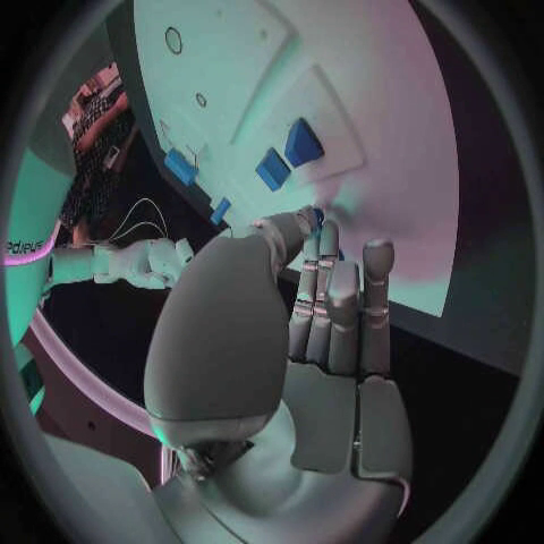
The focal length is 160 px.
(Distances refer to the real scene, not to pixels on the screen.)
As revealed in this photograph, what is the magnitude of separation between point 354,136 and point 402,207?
49 millimetres

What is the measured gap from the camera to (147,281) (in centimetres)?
34.5

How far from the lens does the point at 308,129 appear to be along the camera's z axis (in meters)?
0.075

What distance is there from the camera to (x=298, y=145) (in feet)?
0.246

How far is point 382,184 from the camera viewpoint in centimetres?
7.6

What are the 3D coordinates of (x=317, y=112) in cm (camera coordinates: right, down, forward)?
(2.5, -7.0, 6.5)

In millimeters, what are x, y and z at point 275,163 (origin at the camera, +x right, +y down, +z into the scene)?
(2, -65, 105)

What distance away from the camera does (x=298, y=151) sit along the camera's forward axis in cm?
7.6

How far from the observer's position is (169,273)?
34.4cm

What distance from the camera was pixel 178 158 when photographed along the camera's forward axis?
8.17 inches

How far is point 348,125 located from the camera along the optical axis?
6.3 centimetres

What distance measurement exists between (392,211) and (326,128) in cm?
6.3

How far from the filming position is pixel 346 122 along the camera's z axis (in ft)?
0.204

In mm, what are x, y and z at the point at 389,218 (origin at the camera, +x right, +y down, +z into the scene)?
(84, -31, 89)

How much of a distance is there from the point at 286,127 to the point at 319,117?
2.5 centimetres

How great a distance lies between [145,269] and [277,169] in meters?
0.430
